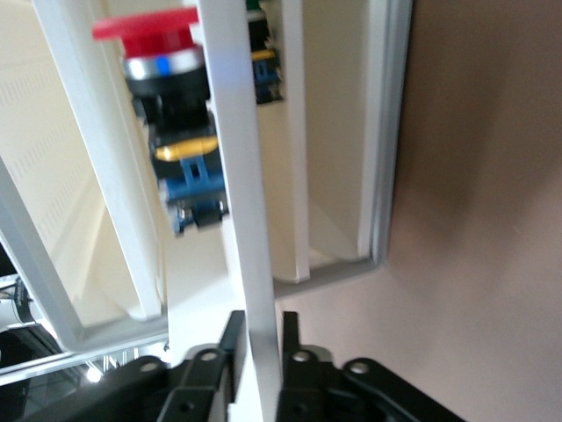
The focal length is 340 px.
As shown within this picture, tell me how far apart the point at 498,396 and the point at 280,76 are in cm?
27.3

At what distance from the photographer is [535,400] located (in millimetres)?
201

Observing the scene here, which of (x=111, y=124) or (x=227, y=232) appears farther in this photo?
(x=227, y=232)

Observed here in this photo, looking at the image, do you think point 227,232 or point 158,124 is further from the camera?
point 227,232

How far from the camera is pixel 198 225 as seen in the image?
0.136 metres

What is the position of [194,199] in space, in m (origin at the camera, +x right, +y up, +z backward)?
(-0.033, 0.006, -0.128)

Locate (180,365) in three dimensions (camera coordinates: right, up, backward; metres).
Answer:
(-0.037, -0.054, -0.120)

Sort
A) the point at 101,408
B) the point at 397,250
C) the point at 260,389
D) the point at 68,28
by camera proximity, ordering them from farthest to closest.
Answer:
the point at 397,250
the point at 68,28
the point at 260,389
the point at 101,408

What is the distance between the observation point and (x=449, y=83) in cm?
21.8

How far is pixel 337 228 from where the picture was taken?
1.230 feet

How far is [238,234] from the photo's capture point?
0.111 m

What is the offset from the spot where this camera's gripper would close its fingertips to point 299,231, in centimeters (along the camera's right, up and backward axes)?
(2.4, 4.8, -12.3)

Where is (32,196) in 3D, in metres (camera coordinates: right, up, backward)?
(-0.177, 0.013, -0.238)

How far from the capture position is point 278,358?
13.9 centimetres

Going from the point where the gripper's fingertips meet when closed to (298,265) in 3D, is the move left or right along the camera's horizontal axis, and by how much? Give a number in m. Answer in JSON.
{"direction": "right", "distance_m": 0.023}

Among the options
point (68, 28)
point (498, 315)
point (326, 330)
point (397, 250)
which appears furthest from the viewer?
point (326, 330)

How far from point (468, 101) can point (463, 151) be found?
3.1cm

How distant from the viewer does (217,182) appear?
0.416 feet

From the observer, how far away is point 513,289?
7.90 inches

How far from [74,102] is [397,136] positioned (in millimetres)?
231

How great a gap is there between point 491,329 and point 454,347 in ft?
0.157

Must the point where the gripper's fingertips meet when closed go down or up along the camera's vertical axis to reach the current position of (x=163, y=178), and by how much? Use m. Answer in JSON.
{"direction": "up", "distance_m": 0.076}

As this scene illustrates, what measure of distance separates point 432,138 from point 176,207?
0.631ft

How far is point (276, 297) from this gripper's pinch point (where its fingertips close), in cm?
14.7

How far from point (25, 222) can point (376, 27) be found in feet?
0.908

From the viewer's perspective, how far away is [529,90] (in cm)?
17.0

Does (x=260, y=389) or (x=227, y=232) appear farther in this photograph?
(x=227, y=232)
